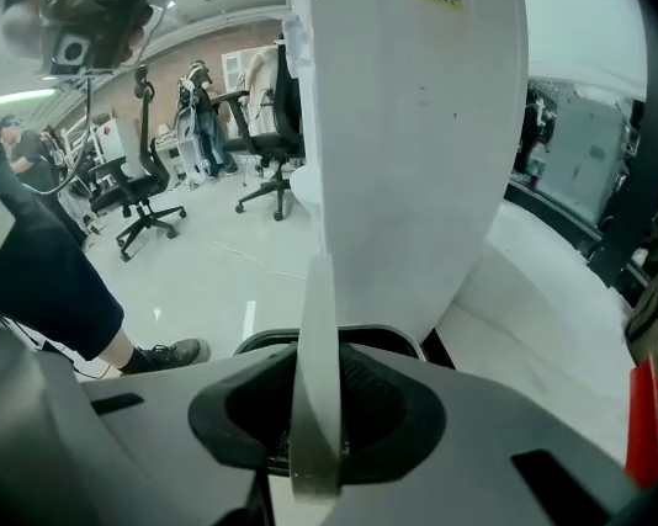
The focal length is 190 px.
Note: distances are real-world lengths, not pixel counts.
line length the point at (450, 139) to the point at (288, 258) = 0.79 m.
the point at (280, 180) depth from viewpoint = 1.25 m.
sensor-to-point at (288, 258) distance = 0.87 m.
